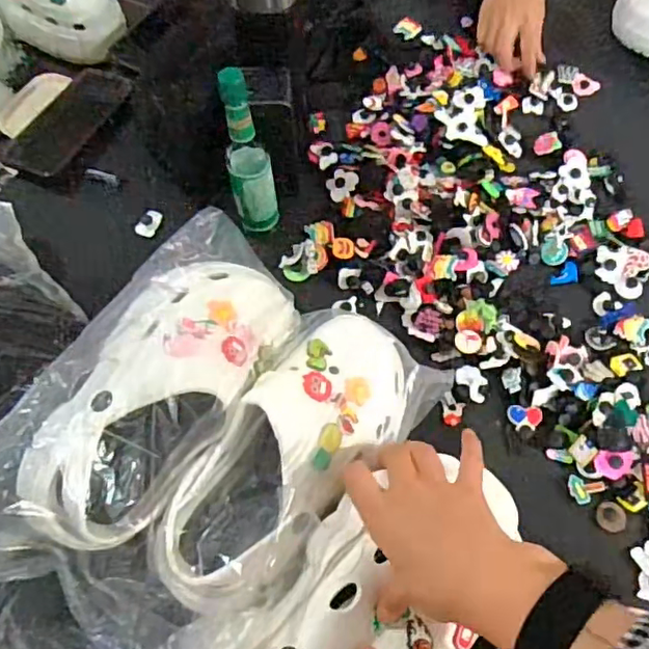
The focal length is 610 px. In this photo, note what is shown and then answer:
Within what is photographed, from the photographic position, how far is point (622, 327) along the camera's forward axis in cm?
56.3

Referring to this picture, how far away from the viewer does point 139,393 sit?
0.418m

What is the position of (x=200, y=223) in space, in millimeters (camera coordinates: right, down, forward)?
(-108, -88, 545)

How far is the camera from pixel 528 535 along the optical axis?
492 mm

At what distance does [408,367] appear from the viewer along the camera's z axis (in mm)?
505

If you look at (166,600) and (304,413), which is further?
(304,413)

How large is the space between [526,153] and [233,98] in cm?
33.8

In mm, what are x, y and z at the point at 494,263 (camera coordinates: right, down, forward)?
(169, -60, 597)

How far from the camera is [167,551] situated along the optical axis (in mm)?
407

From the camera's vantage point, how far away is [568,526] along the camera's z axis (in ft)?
1.613

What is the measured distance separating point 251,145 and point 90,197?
8.10 inches

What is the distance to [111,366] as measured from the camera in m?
0.443

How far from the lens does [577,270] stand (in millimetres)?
591

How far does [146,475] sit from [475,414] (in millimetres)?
282

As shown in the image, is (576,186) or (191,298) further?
(576,186)

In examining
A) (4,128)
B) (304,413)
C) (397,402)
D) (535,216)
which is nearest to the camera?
(304,413)

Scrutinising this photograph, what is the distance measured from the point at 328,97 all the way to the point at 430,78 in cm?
11.7

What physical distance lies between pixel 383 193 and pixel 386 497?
0.352 meters

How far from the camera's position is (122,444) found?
1.341 feet

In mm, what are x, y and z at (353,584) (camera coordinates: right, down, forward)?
(19, 168, 391)

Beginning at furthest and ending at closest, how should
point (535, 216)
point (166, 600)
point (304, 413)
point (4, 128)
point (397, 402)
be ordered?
point (4, 128), point (535, 216), point (397, 402), point (304, 413), point (166, 600)

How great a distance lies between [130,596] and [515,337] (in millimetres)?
377

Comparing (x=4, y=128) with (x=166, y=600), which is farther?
(x=4, y=128)
